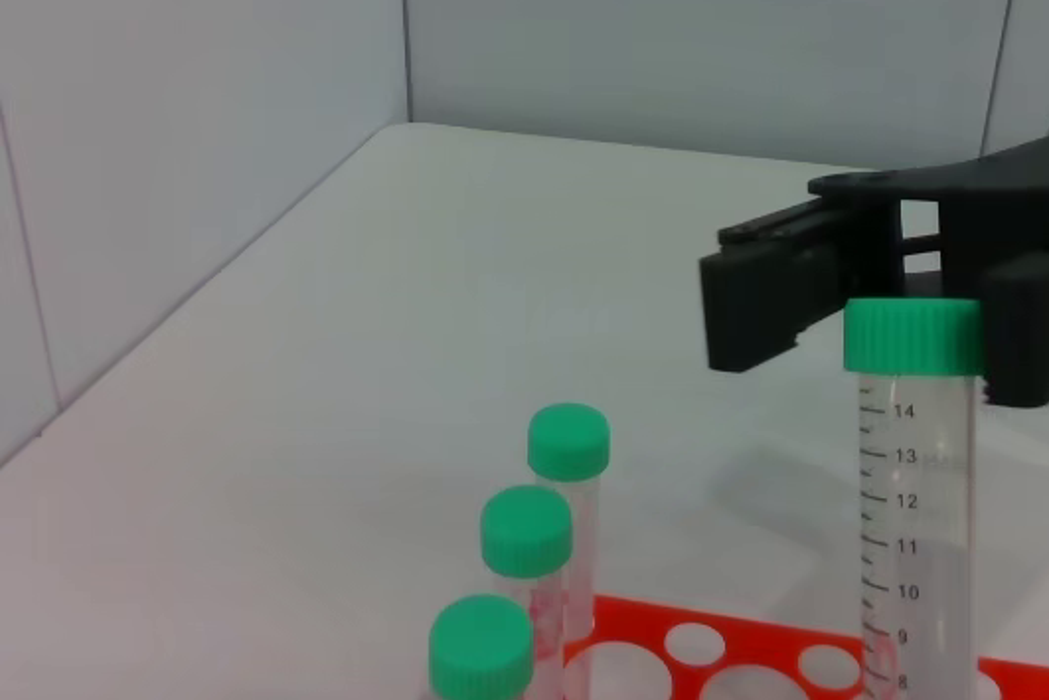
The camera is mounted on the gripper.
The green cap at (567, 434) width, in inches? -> 0.8
